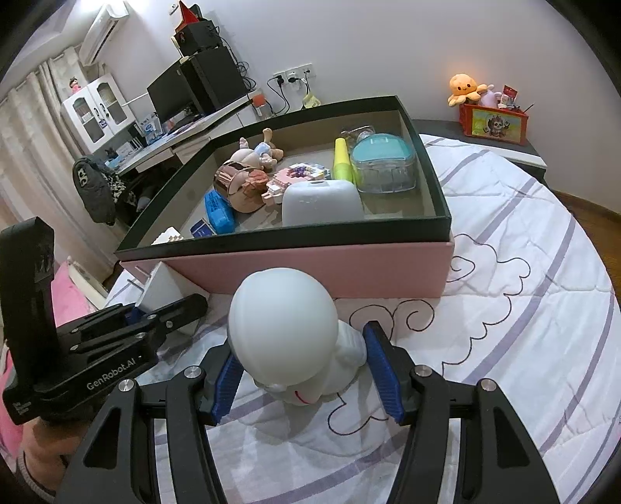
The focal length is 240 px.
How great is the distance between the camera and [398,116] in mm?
224

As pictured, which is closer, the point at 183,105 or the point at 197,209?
the point at 197,209

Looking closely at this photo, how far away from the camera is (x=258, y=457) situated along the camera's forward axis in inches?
3.79

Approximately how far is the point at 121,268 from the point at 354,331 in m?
2.50

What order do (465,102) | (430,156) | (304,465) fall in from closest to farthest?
(304,465) → (430,156) → (465,102)

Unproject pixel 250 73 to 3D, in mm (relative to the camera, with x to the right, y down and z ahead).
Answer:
(-324, -1139, 1049)

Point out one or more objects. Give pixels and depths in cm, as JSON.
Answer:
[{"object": "white figurine", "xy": [287, 330], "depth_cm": 6.9}]

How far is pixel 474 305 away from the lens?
4.37 inches

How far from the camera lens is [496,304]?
0.344 feet

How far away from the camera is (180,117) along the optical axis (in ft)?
4.49

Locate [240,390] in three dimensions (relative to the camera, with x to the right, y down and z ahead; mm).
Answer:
(-39, 75, 126)

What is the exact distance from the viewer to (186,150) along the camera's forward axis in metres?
1.02

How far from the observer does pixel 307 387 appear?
9.0cm

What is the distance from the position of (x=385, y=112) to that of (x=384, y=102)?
0.01 metres

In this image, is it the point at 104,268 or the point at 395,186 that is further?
the point at 104,268

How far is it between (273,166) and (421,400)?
0.28 m

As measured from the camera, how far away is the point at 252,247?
12.4 centimetres

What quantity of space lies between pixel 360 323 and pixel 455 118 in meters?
1.29
